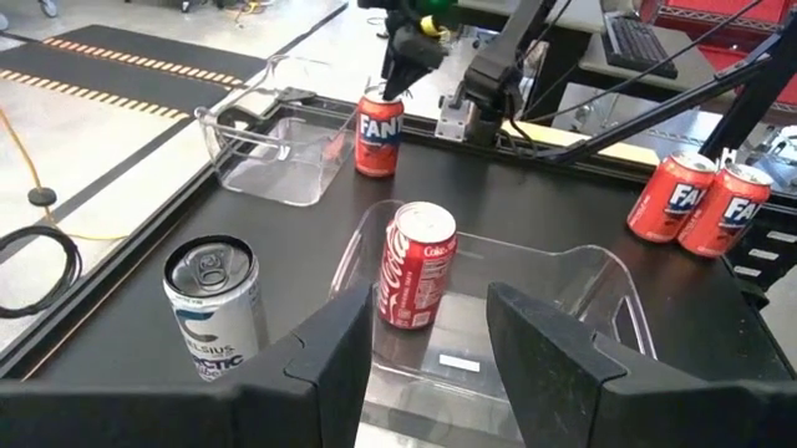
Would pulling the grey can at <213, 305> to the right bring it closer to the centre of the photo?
Yes
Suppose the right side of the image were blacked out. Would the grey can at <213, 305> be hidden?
No
